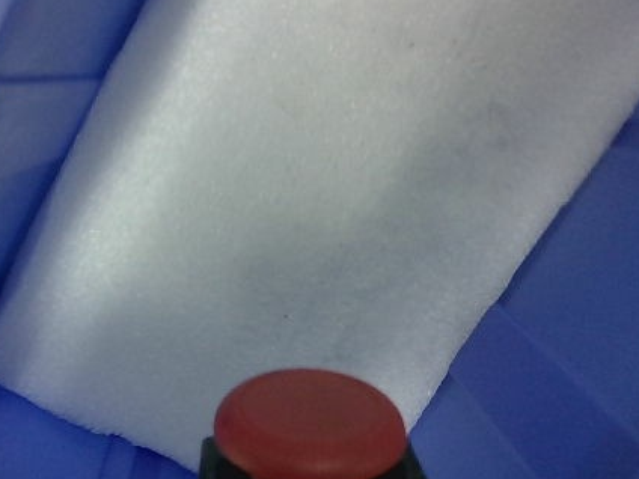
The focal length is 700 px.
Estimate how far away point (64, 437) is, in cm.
26.9
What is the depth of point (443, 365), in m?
0.275
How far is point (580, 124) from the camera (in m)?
0.254
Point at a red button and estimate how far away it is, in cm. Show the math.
Position in the image: (308, 431)
Opposite edges: (214, 432), (404, 432)
Apparent span = 404 − 214 = 190 px
Real span ≈ 4.1 cm
Distance from the camera = focal length × real span / apparent span = 700 × 4.1 / 190 = 15.1 cm
